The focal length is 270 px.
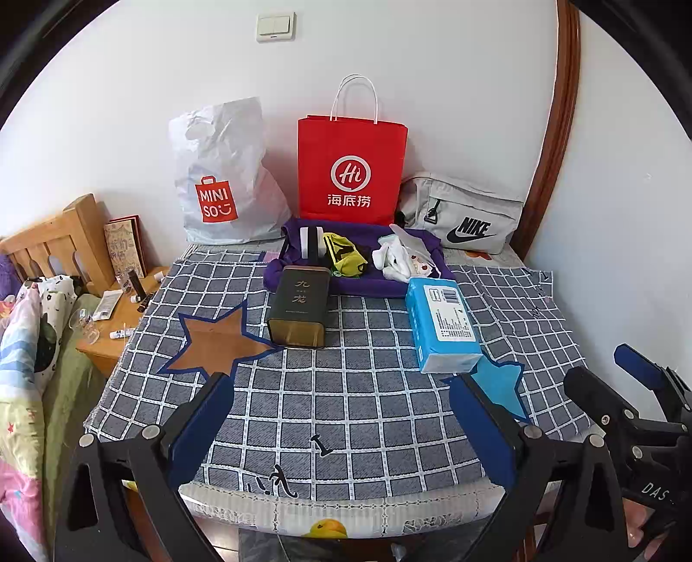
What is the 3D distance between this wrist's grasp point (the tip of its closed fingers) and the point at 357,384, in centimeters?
24.0

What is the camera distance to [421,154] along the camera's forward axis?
605 millimetres

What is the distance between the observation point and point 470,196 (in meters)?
0.56

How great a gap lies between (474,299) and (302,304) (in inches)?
13.82

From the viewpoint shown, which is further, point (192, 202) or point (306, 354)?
point (192, 202)

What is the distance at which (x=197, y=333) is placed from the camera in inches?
15.19

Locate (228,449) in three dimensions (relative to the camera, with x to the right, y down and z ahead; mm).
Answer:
(-139, 183, 267)

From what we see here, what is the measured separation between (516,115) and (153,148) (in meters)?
1.03

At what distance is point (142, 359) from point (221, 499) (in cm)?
24.9

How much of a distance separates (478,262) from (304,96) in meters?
0.59

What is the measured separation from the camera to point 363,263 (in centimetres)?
50.4

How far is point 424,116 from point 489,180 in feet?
0.92

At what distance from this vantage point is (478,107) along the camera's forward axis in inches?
19.58

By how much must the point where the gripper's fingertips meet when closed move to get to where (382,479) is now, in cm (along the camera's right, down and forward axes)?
(4.8, 17.5, 12.8)

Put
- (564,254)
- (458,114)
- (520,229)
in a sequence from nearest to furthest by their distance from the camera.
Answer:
(458,114) < (564,254) < (520,229)

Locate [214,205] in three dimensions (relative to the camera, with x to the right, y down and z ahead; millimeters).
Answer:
(-255, -192, 467)

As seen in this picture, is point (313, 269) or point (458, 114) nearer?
point (313, 269)

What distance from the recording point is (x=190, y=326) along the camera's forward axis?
0.39 metres

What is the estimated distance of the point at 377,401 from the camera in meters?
0.34

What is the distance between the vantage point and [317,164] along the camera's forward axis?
510 mm

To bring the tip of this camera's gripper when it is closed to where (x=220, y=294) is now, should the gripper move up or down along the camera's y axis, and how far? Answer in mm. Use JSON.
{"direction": "up", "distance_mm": 46}

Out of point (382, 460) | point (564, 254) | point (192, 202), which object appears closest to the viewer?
point (382, 460)

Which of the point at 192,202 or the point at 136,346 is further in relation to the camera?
the point at 192,202

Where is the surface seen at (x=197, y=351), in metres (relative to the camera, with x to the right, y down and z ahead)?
(-0.224, 0.079, 0.363)

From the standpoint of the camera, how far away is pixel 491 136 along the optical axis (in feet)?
1.81

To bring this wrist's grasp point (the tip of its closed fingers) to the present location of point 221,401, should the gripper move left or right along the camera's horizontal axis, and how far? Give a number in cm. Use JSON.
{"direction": "left", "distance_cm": 4.8}

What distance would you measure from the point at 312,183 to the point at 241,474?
0.55 meters
